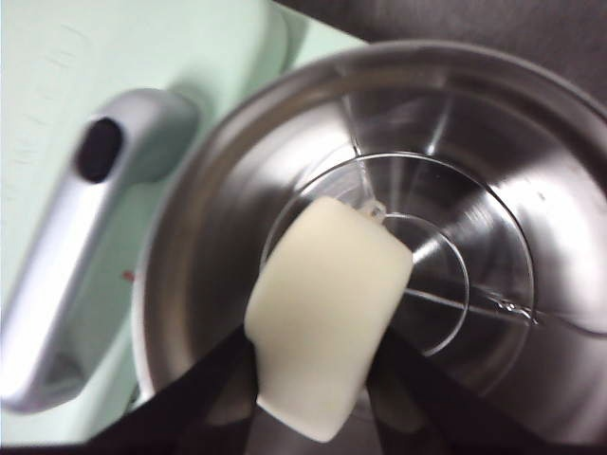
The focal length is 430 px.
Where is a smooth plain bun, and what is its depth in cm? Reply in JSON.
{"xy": [326, 318], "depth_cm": 9.6}
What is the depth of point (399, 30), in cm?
24.7
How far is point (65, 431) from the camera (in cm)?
20.6
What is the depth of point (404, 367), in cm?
9.0
